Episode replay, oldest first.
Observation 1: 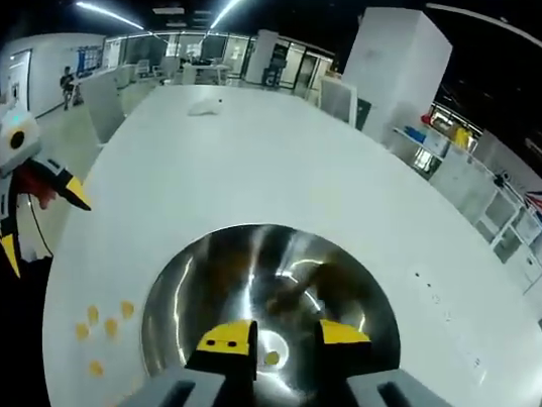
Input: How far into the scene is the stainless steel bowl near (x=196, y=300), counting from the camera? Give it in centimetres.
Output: around 14.6 centimeters
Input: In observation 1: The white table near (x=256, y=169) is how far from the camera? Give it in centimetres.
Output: around 47.3 centimeters
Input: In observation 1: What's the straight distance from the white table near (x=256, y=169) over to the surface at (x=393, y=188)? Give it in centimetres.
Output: around 42.5 centimeters
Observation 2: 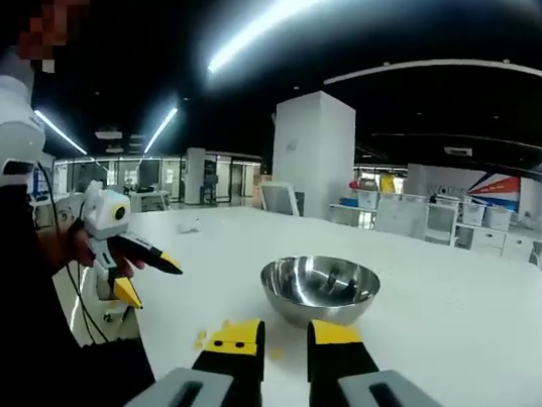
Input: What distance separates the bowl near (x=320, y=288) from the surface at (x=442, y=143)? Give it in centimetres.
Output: around 672.0 centimeters
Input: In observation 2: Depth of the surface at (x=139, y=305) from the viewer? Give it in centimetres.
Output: around 21.4 centimeters
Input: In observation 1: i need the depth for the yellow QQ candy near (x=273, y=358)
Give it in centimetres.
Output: around 15.1 centimeters
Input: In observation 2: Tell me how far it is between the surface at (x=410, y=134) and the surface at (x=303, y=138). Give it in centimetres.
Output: around 345.0 centimeters
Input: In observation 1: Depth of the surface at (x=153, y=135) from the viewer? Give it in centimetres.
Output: around 52.6 centimeters
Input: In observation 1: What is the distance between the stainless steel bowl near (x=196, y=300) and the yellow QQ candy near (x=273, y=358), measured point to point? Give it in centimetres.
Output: around 8.4 centimeters
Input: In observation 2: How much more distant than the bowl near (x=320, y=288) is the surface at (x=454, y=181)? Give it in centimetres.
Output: around 509.8 centimeters
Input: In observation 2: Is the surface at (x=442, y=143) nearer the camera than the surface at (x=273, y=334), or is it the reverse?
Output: the surface at (x=273, y=334)
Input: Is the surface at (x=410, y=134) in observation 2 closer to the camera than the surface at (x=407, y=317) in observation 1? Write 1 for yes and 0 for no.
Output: 0
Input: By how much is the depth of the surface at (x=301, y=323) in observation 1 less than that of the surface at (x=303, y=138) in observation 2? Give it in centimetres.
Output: 320.5 centimeters
